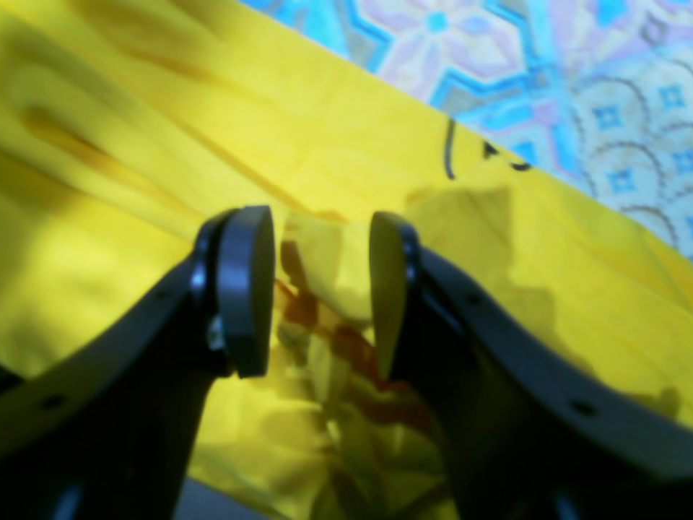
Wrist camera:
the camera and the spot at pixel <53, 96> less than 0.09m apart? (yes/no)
no
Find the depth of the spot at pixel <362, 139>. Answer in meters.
roughly 0.177m
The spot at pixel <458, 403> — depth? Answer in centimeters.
roughly 7.8cm
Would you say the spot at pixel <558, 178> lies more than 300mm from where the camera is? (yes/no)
no
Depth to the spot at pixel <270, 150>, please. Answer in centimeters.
roughly 17.5cm
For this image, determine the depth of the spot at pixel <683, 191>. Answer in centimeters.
roughly 18.6cm
